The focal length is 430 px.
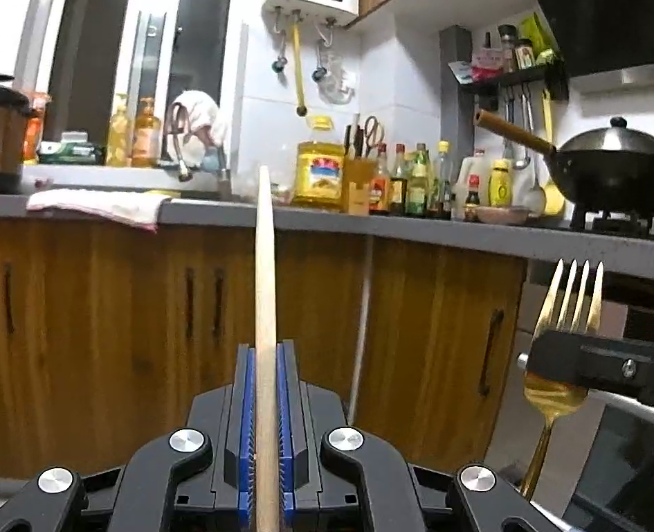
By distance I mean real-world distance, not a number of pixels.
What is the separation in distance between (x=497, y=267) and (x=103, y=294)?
765 millimetres

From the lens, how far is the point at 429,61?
1.437 meters

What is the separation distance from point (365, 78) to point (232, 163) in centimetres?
62.4

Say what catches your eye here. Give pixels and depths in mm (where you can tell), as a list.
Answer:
- gold fork (558,397): 135 mm
- upright wooden stick (265,322)

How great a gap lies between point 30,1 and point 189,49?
0.676 meters

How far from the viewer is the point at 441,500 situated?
0.071 m

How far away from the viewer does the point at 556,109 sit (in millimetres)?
1092

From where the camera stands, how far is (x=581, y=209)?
0.773 m

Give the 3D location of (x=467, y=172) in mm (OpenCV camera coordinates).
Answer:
(465, -297, 1322)

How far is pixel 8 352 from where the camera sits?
721 mm

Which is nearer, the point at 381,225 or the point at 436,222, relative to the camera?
the point at 436,222

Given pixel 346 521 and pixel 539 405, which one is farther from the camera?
pixel 539 405

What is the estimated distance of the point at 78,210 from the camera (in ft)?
2.379

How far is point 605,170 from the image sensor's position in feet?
2.141

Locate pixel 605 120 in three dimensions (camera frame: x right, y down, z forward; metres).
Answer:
(0.796, -0.387, 0.958)

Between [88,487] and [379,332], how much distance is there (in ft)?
3.182

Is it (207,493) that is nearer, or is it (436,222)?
(207,493)

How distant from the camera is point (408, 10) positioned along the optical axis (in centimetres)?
130.2
